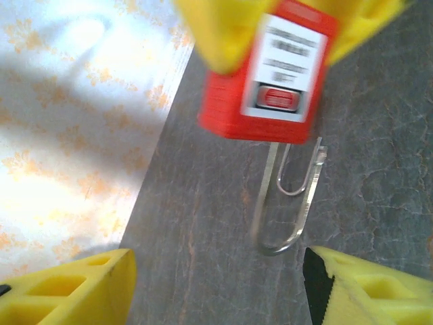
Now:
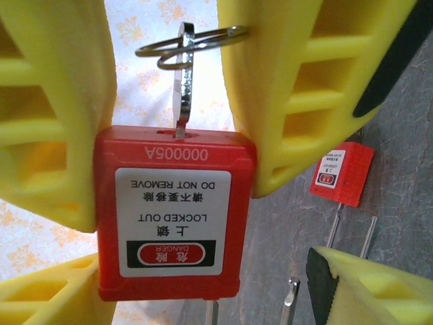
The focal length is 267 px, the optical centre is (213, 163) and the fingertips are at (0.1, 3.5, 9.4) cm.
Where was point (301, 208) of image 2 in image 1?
[250, 145]
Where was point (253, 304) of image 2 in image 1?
[204, 235]
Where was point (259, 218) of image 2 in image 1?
[204, 163]
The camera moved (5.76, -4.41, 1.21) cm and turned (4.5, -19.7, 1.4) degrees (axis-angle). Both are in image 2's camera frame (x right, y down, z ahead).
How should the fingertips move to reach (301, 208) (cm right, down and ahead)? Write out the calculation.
Same point in image 1: (250, 145)
Lens distortion: small
Without the rotation = (250, 145) rotated by (-4.5, 19.7, -1.4) degrees = (352, 163)
Shift in x = 352 - 301 = 51 px
Pixels from centre = 352 - 213 = 139 px
Depth = (focal length × move right - pixels from centre × move ahead) / shift = (267 × 5.76 - 139 × 1.21) / 51 = (1537.92 - 168.19) / 51 = 1369.73 / 51 = 26.9 cm
Right of the camera = (x - centre x) × depth / focal length = (301 - 213) × 26.9 / 267 = 8.9 cm
Down from the camera = (y - centre y) × depth / focal length = (208 - 163) × 26.9 / 267 = 4.5 cm
From the fingertips = (right, down, depth) - fingertips = (8.9, 4.5, 26.9) - (0.1, 3.5, 9.4) = (8.8, 1.0, 17.5) cm
Would the fingertips close on that exact spot? no
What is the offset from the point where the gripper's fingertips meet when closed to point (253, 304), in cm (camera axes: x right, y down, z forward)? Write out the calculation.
Same point in image 1: (204, 235)
Lens distortion: small
Without the rotation = (204, 235) rotated by (-4.5, 19.7, -1.4) degrees = (302, 262)
Shift in x = 302 - 253 = 49 px
Pixels from centre = 302 - 213 = 89 px
Depth = (focal length × move right - pixels from centre × move ahead) / shift = (267 × 5.76 - 89 × 1.21) / 49 = (1537.92 - 107.69) / 49 = 1430.23 / 49 = 29.2 cm
Right of the camera ≈ 4.4 cm
Down from the camera ≈ 15.6 cm
From the fingertips = (right, down, depth) - fingertips = (4.4, 15.6, 29.2) - (0.1, 3.5, 9.4) = (4.3, 12.1, 19.8) cm
Would the fingertips close on that exact spot? no
